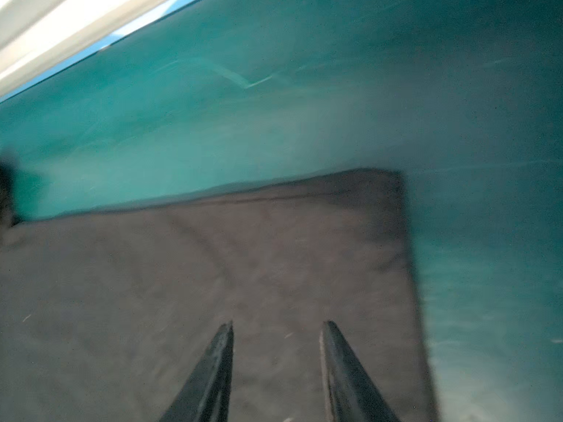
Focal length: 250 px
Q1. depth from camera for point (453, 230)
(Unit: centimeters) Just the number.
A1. 11.0

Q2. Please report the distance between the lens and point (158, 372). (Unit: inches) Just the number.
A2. 7.4

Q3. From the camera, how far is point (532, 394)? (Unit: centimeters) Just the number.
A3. 10.5

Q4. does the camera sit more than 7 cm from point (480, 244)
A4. yes

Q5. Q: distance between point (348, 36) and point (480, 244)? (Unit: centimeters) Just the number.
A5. 10.6

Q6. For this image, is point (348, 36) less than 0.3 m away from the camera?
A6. yes

